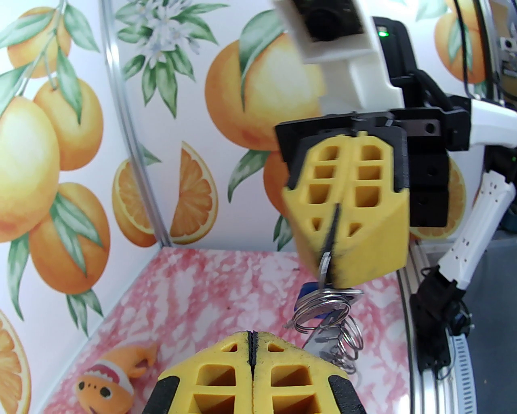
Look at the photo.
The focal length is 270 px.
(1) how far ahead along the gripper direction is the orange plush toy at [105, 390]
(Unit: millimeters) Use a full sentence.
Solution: Along the tool axis, the orange plush toy at [105, 390] sits beyond the tool tip by 95mm.
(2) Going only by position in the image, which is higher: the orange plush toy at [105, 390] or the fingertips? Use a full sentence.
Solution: In the image, the fingertips appear higher than the orange plush toy at [105, 390].
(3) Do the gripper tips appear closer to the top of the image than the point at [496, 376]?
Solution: Yes.
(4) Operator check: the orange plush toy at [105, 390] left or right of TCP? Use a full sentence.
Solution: For alignment with the orange plush toy at [105, 390], the direction of travel is left.
